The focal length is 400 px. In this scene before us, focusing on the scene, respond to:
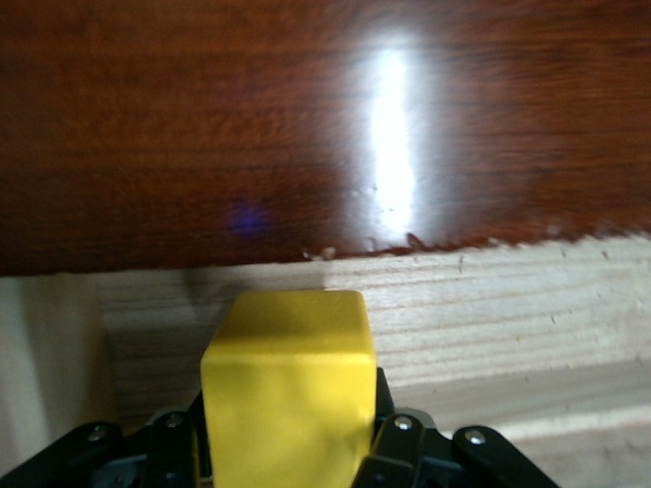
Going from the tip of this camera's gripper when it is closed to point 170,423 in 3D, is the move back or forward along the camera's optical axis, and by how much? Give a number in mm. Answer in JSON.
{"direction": "back", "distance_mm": 49}

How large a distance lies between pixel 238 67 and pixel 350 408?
0.096 metres

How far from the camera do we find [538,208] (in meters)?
0.100

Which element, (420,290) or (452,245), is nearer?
(452,245)

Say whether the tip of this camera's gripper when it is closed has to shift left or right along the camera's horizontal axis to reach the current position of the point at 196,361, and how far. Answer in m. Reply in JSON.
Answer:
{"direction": "left", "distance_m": 0.052}

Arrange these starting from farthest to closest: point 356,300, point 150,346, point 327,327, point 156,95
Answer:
point 150,346 > point 356,300 > point 327,327 > point 156,95

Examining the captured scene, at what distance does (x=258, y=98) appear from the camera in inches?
3.48

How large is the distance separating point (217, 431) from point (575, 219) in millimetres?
117

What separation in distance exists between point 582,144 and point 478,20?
40 millimetres

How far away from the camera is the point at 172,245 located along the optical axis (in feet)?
0.299

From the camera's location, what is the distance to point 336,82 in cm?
9.0

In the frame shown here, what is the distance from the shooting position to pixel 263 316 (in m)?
0.137

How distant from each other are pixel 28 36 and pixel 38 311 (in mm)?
89

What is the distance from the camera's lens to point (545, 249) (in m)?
0.201

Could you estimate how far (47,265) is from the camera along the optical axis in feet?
0.294

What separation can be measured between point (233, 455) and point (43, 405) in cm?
6.8

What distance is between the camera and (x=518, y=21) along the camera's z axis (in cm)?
9.3

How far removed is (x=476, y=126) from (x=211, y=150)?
63 mm

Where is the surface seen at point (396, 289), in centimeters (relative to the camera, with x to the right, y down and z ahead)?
(3.3, 2.1, 19.3)

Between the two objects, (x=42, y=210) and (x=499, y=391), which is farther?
(x=499, y=391)

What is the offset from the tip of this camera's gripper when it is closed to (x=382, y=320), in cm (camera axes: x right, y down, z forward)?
(3.8, -2.3, 3.1)

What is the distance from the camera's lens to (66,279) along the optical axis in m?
0.150

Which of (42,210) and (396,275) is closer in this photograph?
(42,210)

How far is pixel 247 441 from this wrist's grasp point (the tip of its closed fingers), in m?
0.047

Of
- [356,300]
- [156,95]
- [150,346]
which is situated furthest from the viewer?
[150,346]

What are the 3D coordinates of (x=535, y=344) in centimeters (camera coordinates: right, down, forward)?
(11.1, 5.3, 20.8)

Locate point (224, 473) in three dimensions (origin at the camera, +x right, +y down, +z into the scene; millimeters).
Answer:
(-32, 70, 120)
